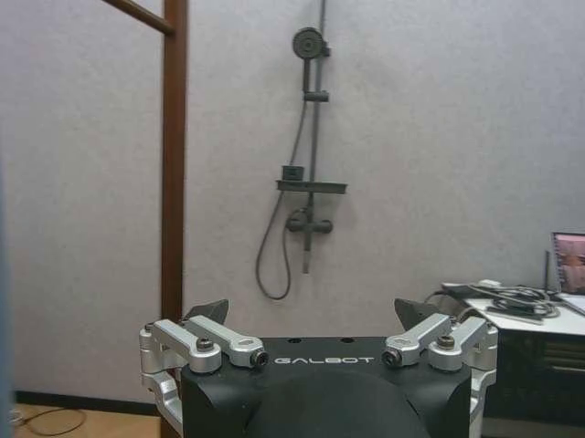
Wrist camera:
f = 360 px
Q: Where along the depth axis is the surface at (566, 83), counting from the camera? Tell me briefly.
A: The range from the camera to the surface at (566, 83) is 1.397 m.
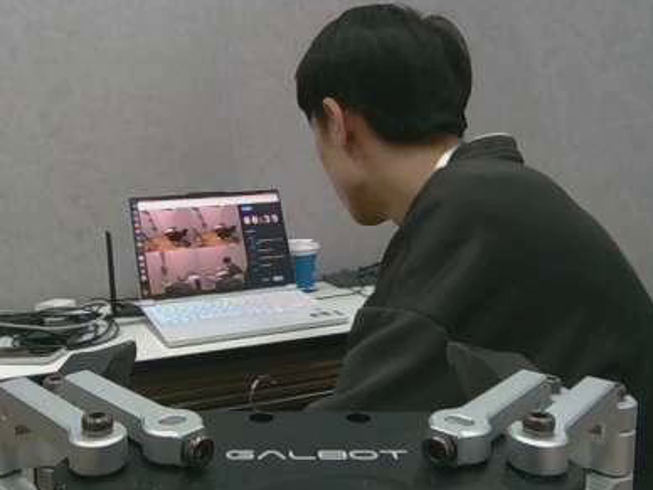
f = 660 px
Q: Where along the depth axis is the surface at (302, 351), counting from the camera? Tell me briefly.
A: The range from the camera to the surface at (302, 351) is 1.175 m.
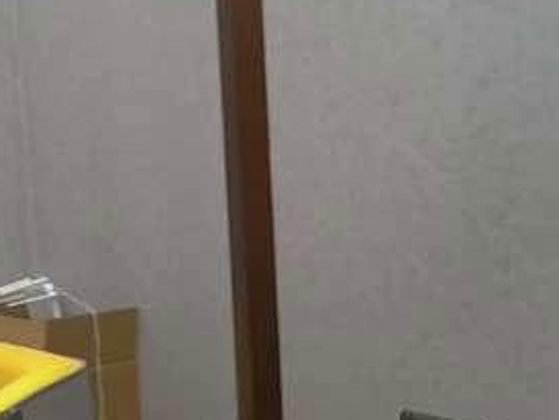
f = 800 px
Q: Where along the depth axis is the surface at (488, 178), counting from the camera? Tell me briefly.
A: The range from the camera to the surface at (488, 178) is 1.498 m.
